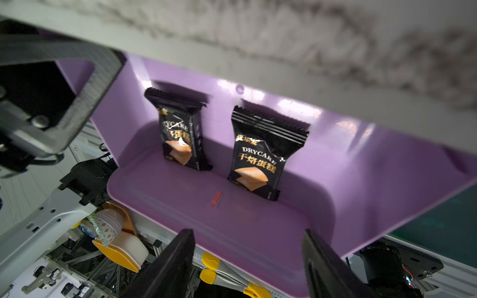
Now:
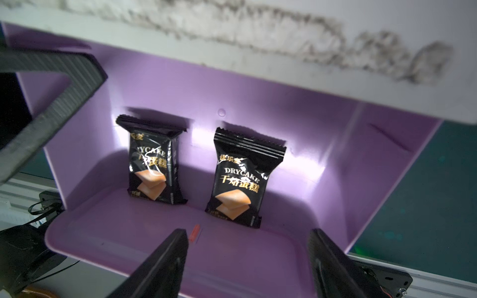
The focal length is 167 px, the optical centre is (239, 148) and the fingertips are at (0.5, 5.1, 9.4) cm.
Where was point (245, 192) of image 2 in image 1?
[263, 171]
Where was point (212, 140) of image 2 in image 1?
[229, 118]
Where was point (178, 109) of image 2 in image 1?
[198, 84]
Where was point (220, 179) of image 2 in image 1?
[239, 156]
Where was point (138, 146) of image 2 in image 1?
[164, 121]
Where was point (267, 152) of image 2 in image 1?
[287, 136]
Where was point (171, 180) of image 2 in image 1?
[195, 151]
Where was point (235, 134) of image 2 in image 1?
[254, 114]
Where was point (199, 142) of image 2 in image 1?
[219, 118]
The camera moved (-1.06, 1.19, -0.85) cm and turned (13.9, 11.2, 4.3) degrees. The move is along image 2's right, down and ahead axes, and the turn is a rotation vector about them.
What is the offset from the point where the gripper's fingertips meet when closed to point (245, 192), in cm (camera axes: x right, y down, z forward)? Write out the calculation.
Same point in image 1: (263, 171)
Lens distortion: small, but non-square pixels can throw off triangulation
Depth by eye ≈ 15.4 cm
Right of the camera ≈ 0.6 cm
Down from the camera ≈ 3.9 cm
Offset = (right, down, depth) − fingertips = (0.6, 3.9, 15.4) − (0.5, 5.1, 9.4) = (0.1, -1.2, 6.0) cm
Between the fingers? no
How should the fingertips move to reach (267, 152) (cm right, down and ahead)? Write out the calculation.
Same point in image 1: (287, 136)
Lens distortion: small, but non-square pixels can throw off triangulation
Depth by eye ≈ 14.1 cm
Right of the camera = (x − centre x) × depth ÷ focal length = (267 − 239) × 14.1 ÷ 167 = 2.4 cm
Down from the camera = (y − centre y) × depth ÷ focal length = (152 − 148) × 14.1 ÷ 167 = 0.3 cm
Offset = (right, down, depth) − fingertips = (2.4, 0.3, 14.1) − (0.5, 5.1, 9.4) = (1.9, -4.8, 4.7) cm
Between the fingers? no
